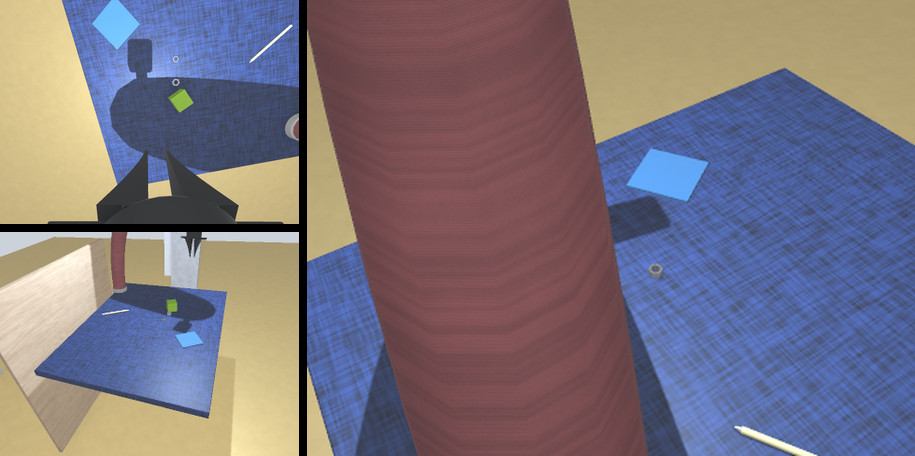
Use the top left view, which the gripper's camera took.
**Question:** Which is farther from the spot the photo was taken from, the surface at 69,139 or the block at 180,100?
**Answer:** The surface at 69,139.

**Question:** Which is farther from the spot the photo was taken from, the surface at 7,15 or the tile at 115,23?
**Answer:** The surface at 7,15.

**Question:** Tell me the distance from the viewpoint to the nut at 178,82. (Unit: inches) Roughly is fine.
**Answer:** Approximately 15in.

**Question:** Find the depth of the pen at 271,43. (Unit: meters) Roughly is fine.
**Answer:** Approximately 0.35m.

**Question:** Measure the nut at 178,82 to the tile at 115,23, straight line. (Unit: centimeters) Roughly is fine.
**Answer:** Approximately 23cm.

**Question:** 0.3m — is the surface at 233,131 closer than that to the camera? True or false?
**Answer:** False.

